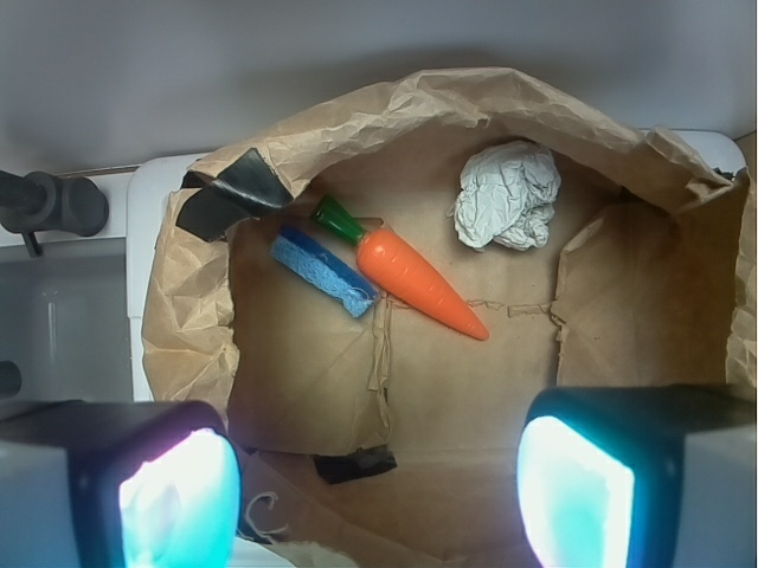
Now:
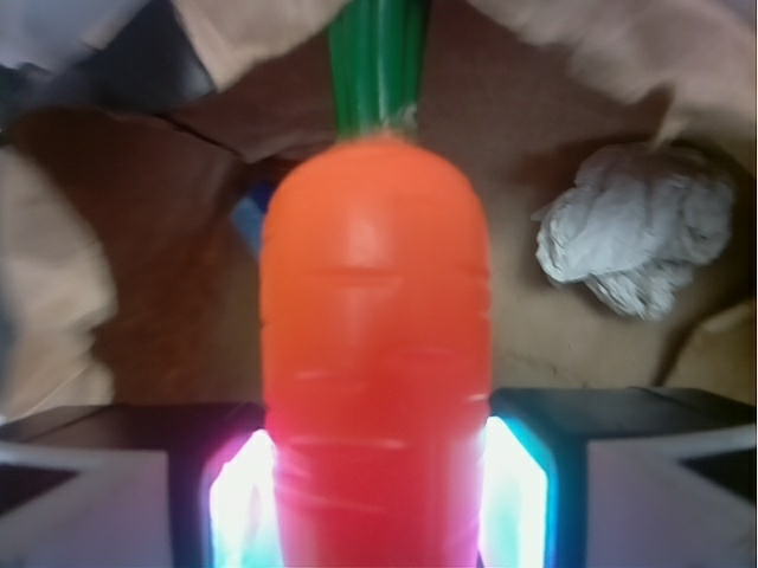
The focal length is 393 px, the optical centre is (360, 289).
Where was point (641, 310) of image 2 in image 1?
[533, 243]
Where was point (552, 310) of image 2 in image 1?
[478, 260]
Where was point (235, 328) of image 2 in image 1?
[259, 334]
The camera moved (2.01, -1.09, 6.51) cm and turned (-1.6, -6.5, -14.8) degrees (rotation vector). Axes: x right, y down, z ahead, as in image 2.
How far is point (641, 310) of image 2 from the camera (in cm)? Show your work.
Same point in image 1: (533, 243)
Lens distortion: too large to triangulate
Depth by eye ≈ 13.9 cm
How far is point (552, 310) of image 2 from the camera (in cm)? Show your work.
Same point in image 1: (478, 260)
Lens distortion: small
Without the rotation = (478, 260) rotated by (1.6, 6.5, 14.8) degrees = (533, 286)
Shift in y = 286 - 310 = -24 px
Pixels from centre = 286 - 289 = -3 px
Depth = (focal length * move down - pixels from centre * move ahead) / shift = (393 * (-1.09) - (-3) * 6.51) / (-24) = (-428.37 - (-19.53)) / (-24) = -408.84 / (-24) = 17.0 cm
